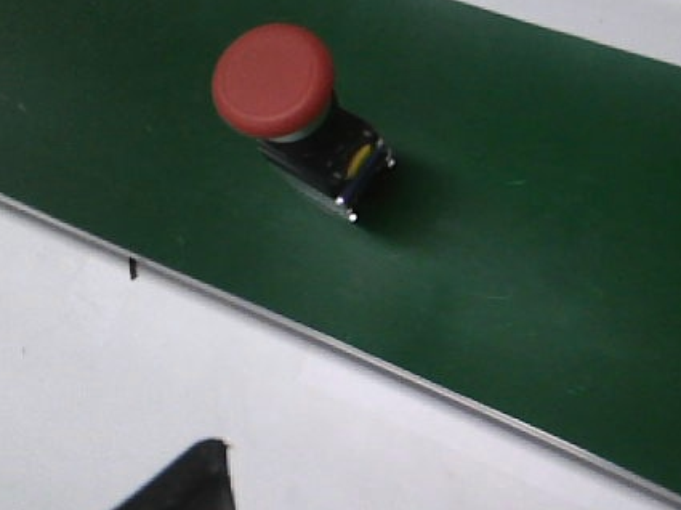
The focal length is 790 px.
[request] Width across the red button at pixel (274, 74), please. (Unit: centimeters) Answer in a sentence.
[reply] The real width of the red button at pixel (274, 74) is roughly 3.3 centimeters.
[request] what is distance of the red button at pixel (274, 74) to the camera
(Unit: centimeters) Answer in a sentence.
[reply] From the lens, the red button at pixel (274, 74) is about 21.9 centimeters away.
